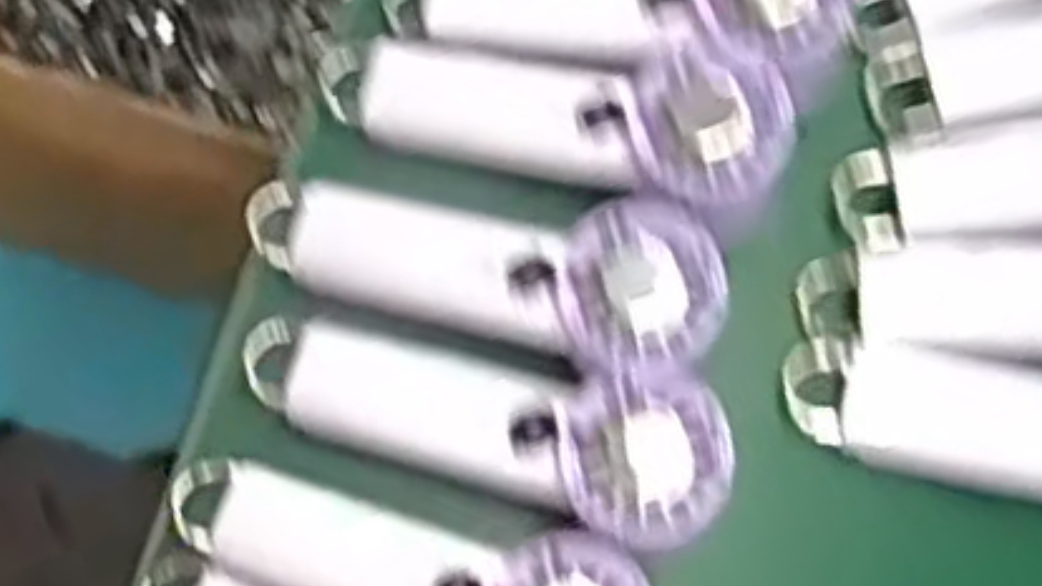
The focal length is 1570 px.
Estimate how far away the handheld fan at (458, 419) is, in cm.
61.3
